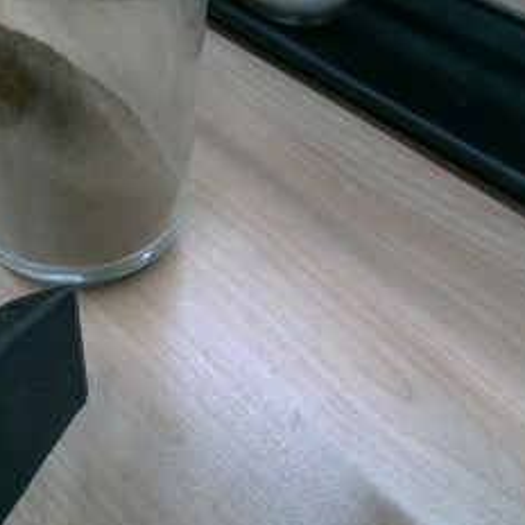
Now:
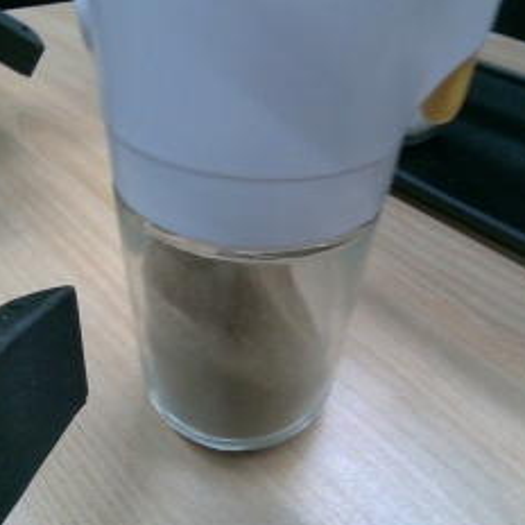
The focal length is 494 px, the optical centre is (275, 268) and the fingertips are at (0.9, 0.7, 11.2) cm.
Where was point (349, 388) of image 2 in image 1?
[207, 238]
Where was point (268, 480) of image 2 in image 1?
[104, 318]
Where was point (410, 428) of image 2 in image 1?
[266, 277]
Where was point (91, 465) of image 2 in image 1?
out of view
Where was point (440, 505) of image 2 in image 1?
[293, 353]
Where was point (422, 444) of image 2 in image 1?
[276, 291]
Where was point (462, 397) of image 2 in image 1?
[325, 253]
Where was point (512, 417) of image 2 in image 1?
[373, 274]
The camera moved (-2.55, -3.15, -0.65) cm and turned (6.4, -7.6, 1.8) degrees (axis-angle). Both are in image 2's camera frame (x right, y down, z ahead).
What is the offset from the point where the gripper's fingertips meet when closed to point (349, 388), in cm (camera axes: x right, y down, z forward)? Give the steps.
Same point in image 1: (207, 238)
Lens distortion: small
Without the rotation = (207, 238) rotated by (-6.4, 7.6, -1.8) degrees = (273, 294)
Shift in y = 294 − 388 = -94 px
Pixels from centre = 294 − 268 = 26 px
Depth = (focal length × move down − pixels from centre × move ahead) / shift = (494 × (-3.15) − 26 × (-0.65)) / (-94) = (-1556.1 − (-16.9)) / (-94) = -1539.2 / (-94) = 16.4 cm
Right of the camera = (x − centre x) × depth / focal length = (349 − 275) × 16.4 / 494 = 2.5 cm
Down from the camera = (y − centre y) × depth / focal length = (388 − 268) × 16.4 / 494 = 4.0 cm
Offset = (right, down, depth) − fingertips = (2.5, 4.0, 16.4) − (0.9, 0.7, 11.2) = (1.6, 3.3, 5.2) cm
If I closed now, would that point be between the fingertips? no
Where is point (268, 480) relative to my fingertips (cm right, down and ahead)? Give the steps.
Same point in image 1: (104, 318)
Lens distortion: small
Without the rotation = (104, 318) rotated by (-6.4, 7.6, -1.8) degrees = (175, 376)
Shift in y = 376 − 480 = -104 px
Pixels from centre = 376 − 268 = 108 px
Depth = (focal length × move down − pixels from centre × move ahead) / shift = (494 × (-3.15) − 108 × (-0.65)) / (-104) = (-1556.1 − (-70.2)) / (-104) = -1485.9 / (-104) = 14.3 cm
Right of the camera = (x − centre x) × depth / focal length = (268 − 275) × 14.3 / 494 = -0.2 cm
Down from the camera = (y − centre y) × depth / focal length = (480 − 268) × 14.3 / 494 = 6.1 cm
Offset = (right, down, depth) − fingertips = (-0.2, 6.1, 14.3) − (0.9, 0.7, 11.2) = (-1.1, 5.4, 3.1) cm
If I closed now, would that point be between the fingertips? no
